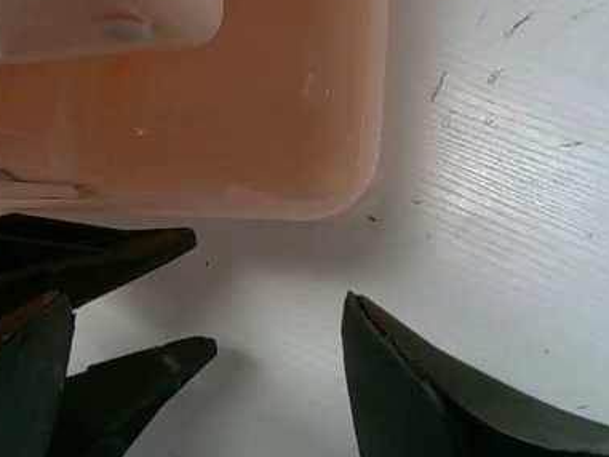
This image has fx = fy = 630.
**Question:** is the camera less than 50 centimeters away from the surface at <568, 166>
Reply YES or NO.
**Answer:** YES

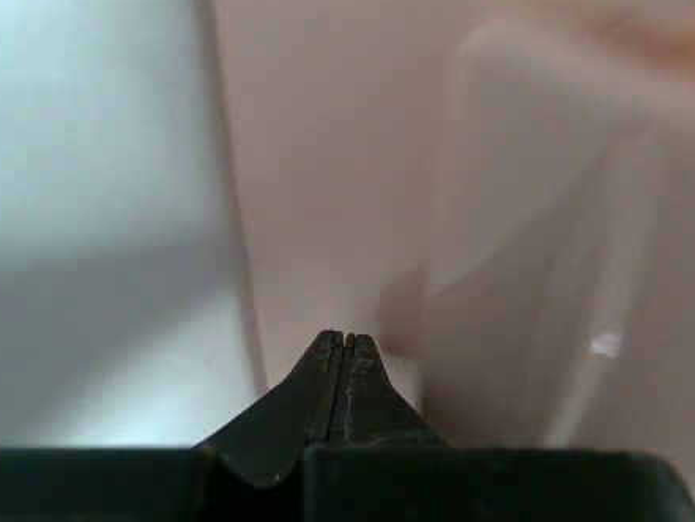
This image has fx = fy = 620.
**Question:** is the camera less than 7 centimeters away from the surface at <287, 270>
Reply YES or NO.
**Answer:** NO

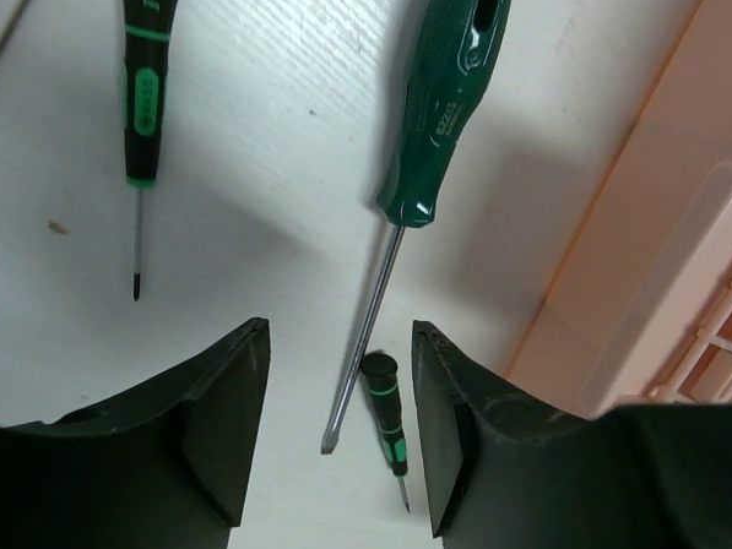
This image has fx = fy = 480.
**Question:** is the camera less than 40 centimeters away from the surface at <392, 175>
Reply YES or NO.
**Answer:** YES

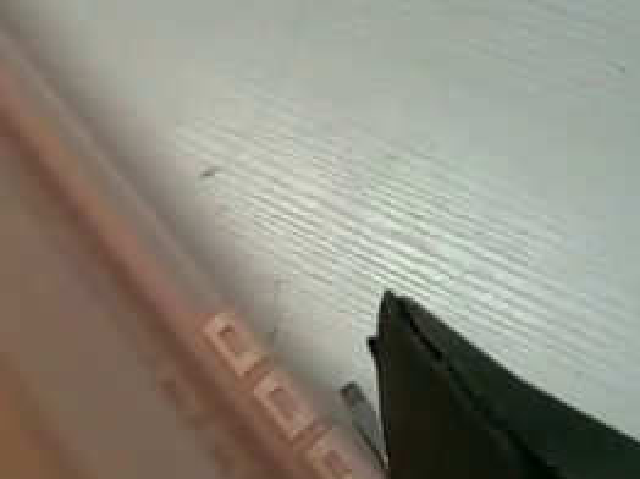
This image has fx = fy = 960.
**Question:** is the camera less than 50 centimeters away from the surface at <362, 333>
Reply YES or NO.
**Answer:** YES

